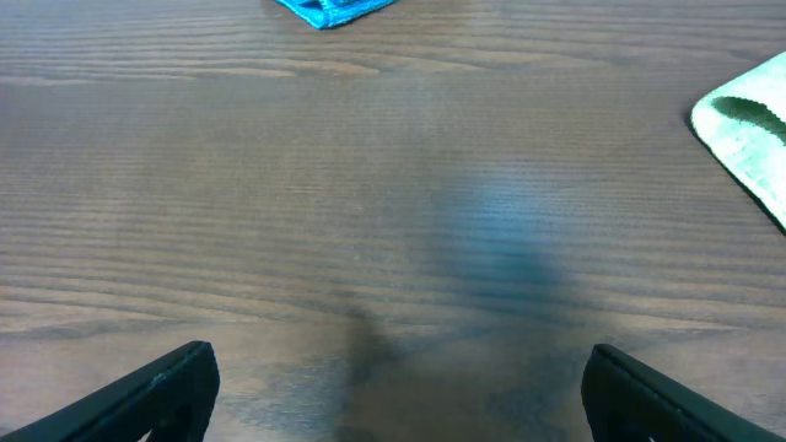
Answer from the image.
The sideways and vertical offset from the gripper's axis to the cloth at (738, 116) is 19.3 centimeters to the right and 2.8 centimeters up.
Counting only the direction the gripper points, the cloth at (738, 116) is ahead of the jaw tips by 15.5 centimeters.
